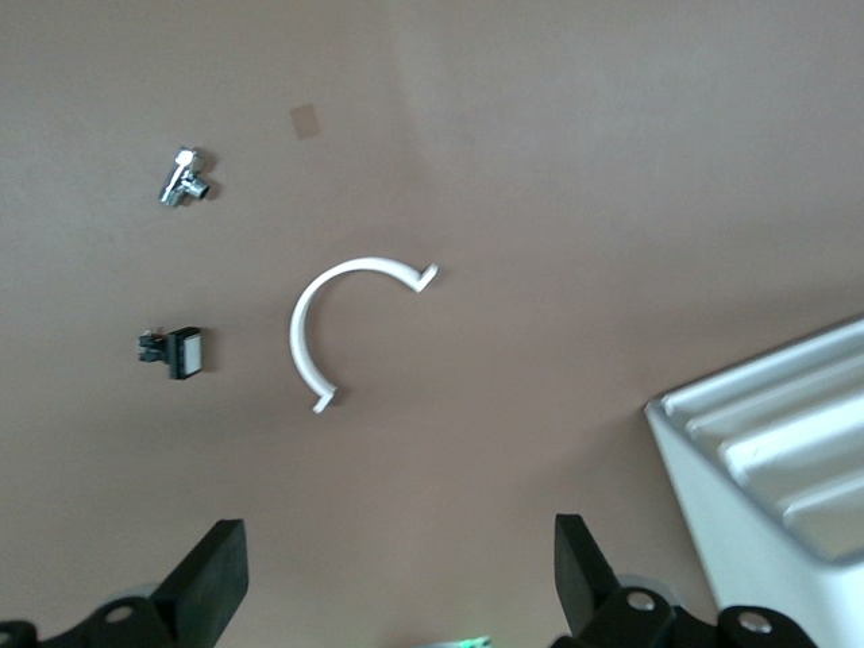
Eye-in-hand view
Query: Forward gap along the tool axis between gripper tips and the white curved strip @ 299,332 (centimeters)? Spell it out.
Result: thirty-nine centimetres
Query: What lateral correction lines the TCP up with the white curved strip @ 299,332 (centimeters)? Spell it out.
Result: left thirteen centimetres
